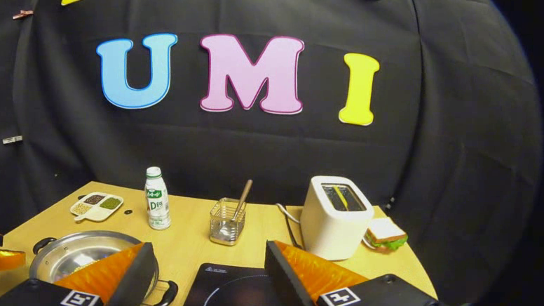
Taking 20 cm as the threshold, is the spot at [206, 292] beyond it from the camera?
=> yes
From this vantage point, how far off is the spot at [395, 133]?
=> 92.9 cm
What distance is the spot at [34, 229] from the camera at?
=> 34.4 cm
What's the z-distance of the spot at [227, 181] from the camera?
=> 88.9 cm
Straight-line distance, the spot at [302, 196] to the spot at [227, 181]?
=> 32.6 cm
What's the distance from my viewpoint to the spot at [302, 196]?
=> 94.3 cm
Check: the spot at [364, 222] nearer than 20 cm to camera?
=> no
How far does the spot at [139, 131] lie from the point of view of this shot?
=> 78.7 cm
